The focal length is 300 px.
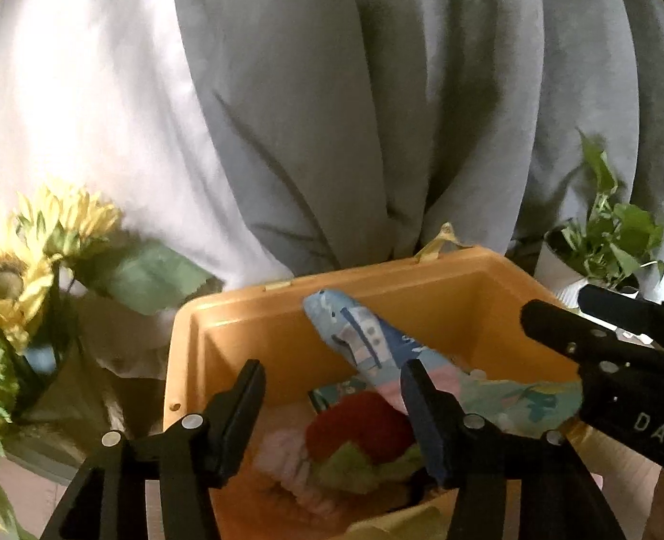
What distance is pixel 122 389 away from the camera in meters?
0.275

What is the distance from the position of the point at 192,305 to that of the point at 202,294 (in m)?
0.034

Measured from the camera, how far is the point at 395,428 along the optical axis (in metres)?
0.160

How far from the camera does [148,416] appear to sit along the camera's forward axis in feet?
0.826

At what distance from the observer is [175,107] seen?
21.0 cm

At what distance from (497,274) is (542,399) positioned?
0.508 ft

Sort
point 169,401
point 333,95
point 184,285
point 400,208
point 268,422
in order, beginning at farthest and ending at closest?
point 400,208 → point 268,422 → point 184,285 → point 333,95 → point 169,401

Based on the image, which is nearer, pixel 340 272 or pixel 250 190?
pixel 340 272

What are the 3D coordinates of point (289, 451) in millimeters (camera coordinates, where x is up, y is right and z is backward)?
(-126, -30, -175)

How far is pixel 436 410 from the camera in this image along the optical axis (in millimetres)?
78

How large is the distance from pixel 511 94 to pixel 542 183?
0.184 meters

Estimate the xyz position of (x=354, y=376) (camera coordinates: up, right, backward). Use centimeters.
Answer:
(-10.0, 2.1, -26.7)

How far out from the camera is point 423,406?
0.272 ft

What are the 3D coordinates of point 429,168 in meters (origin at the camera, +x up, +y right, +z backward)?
(0.103, 0.097, -0.274)

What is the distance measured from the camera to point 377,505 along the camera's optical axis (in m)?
0.156

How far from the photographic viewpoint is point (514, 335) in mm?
228

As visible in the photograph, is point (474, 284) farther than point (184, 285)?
Yes

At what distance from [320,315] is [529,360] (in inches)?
7.45

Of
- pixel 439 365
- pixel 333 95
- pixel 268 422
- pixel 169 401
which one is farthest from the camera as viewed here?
pixel 268 422

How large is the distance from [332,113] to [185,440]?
0.714 feet

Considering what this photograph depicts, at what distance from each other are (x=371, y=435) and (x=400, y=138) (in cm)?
23.6

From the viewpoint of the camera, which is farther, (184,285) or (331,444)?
(184,285)

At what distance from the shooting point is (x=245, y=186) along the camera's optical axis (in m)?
0.292
